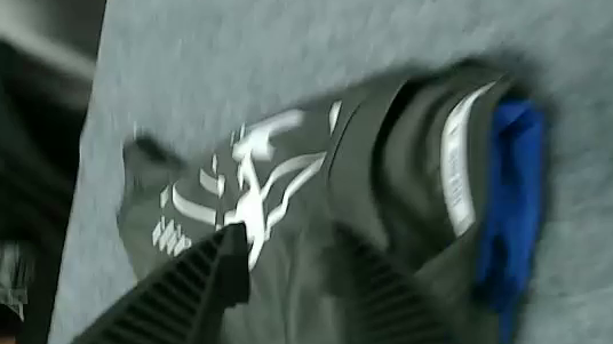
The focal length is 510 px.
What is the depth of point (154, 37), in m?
0.445
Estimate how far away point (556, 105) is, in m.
0.263
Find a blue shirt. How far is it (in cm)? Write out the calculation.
Pixel: (514, 194)
Endpoints: (498, 342), (526, 99)
Apparent size = sqrt((526 - 498)^2 + (342 - 99)^2) = 245 px
Actual size: about 11.6 cm
Depth = focal length * actual size / apparent size = 510 * 11.6 / 245 = 24.1 cm
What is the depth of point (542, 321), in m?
0.247
